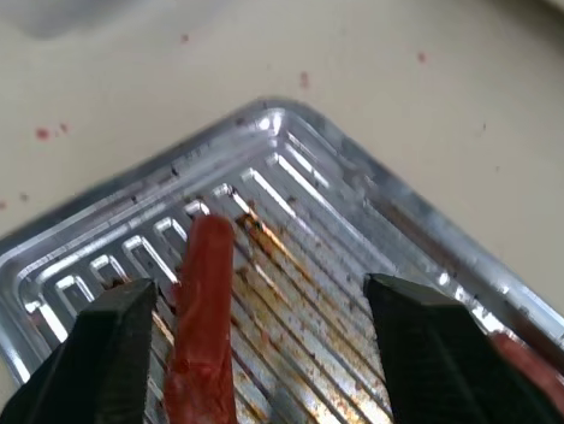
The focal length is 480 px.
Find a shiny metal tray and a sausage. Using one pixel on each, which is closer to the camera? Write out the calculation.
Shiny metal tray: at (324, 217), depth ≈ 17.5 cm
Sausage: at (197, 390), depth ≈ 12.6 cm
Compare the depths: 12.6 < 17.5
Closer: sausage
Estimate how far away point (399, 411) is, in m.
0.09
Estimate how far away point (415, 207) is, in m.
0.17
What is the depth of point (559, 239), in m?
0.19
